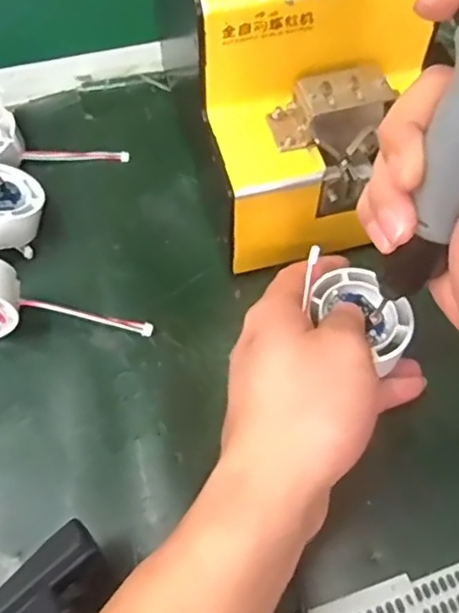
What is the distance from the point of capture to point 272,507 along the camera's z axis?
0.753 feet

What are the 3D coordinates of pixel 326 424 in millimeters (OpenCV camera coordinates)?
(36, 43, 241)

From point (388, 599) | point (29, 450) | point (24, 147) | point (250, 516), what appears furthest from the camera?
point (24, 147)

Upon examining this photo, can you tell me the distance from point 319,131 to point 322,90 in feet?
0.067

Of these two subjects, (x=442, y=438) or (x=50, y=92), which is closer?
(x=442, y=438)

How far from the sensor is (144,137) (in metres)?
0.424

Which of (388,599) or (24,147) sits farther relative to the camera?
(24,147)

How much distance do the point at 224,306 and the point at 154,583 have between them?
16.8 cm

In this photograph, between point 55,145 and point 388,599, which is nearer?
point 388,599

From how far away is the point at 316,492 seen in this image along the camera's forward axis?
23.7cm

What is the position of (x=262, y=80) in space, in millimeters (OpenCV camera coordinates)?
(17, -113, 314)

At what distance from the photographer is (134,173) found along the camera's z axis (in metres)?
0.407

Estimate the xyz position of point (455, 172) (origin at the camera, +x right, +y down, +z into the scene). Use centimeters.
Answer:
(7.8, -4.6, 21.8)

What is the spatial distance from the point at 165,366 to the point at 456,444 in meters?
0.151

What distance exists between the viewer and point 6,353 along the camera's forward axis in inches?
13.83

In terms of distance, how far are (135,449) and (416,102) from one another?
20.4 centimetres

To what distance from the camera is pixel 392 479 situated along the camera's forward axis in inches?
12.62

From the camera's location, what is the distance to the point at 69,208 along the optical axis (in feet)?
1.303

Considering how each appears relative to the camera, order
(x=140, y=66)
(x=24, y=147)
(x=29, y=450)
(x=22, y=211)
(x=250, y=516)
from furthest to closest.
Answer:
(x=140, y=66) → (x=24, y=147) → (x=22, y=211) → (x=29, y=450) → (x=250, y=516)

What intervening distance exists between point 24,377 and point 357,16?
0.248 metres

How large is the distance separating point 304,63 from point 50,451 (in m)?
0.228

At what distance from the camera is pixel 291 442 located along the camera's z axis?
23.8 centimetres

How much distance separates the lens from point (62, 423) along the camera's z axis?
0.328 metres
